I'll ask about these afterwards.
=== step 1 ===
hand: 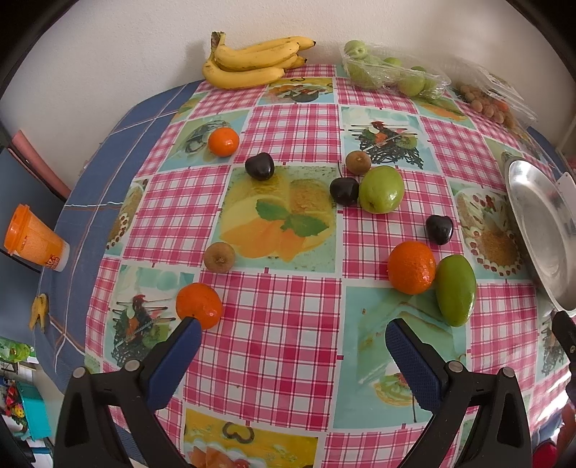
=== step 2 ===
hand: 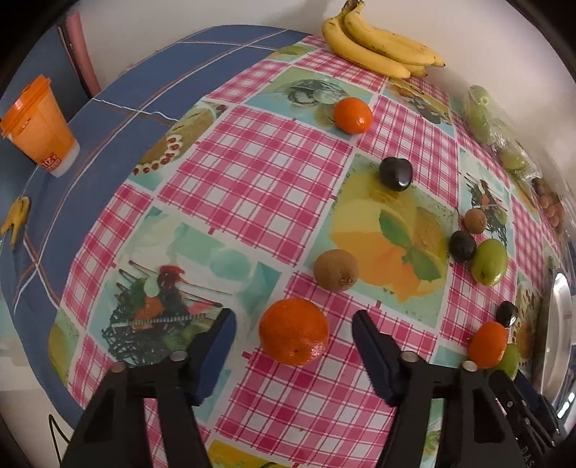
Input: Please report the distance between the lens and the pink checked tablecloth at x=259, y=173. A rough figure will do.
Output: Roughly 16 centimetres from the viewpoint.
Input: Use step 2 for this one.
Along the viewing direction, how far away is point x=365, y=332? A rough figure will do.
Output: It's about 9 centimetres away.
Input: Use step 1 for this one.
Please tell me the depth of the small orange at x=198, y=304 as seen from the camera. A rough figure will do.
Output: Close to 15 centimetres.
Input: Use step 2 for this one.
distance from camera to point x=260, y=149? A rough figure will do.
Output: Roughly 17 centimetres from the viewpoint.
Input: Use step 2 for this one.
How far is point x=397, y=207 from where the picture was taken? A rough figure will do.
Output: Its depth is about 17 centimetres.
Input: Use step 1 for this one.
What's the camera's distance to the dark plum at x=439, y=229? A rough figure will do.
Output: The camera is 16 centimetres from the dark plum at x=439, y=229.
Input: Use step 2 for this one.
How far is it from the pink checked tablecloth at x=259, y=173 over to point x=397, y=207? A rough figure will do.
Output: About 12 centimetres apart.
